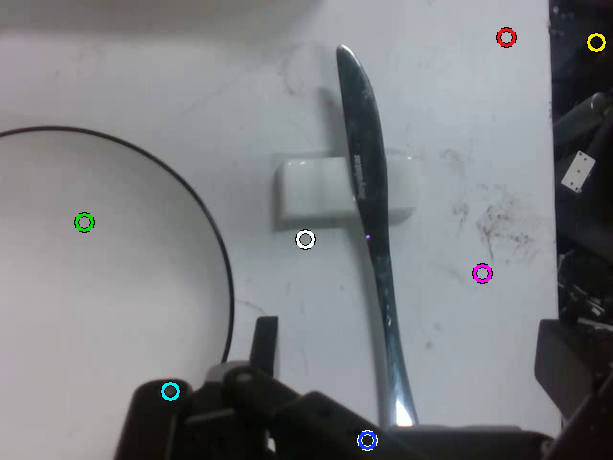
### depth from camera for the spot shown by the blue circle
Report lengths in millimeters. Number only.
97

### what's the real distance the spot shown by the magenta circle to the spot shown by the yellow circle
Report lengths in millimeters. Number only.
560

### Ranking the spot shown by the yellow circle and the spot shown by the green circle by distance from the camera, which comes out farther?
spot shown by the yellow circle

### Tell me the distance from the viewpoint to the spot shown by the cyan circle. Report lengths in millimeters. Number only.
122

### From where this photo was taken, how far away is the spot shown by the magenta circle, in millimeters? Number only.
313

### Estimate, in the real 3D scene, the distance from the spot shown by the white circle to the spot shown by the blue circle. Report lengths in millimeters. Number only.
215

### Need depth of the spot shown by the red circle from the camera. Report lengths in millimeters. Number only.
333

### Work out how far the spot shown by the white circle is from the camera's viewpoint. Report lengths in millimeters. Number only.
310

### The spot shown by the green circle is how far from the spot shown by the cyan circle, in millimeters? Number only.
204

